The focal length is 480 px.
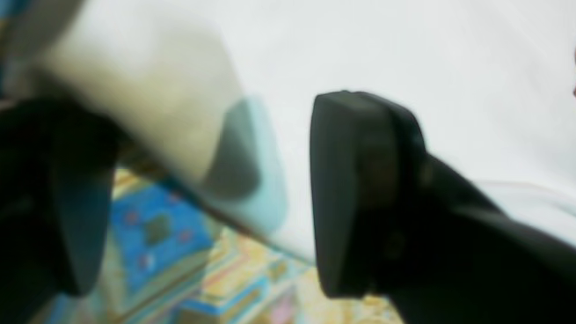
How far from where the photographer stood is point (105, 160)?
100 millimetres

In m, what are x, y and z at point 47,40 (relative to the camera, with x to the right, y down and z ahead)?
(-0.049, -0.025, 0.091)

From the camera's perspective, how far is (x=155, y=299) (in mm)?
133

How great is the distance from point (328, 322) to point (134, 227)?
0.314ft

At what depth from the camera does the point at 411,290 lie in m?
0.088

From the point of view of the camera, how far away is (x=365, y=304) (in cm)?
20.2

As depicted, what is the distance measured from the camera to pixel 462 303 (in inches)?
3.01

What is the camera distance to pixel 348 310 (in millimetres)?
195

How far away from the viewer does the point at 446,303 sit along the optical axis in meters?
0.080

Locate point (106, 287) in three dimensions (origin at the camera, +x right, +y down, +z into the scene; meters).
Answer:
(-0.048, 0.033, 0.121)

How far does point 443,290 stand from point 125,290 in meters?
0.083

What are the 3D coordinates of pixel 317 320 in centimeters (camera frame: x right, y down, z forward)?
(1.0, 5.9, 18.3)

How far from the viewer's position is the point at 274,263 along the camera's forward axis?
163mm

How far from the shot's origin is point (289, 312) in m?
0.172
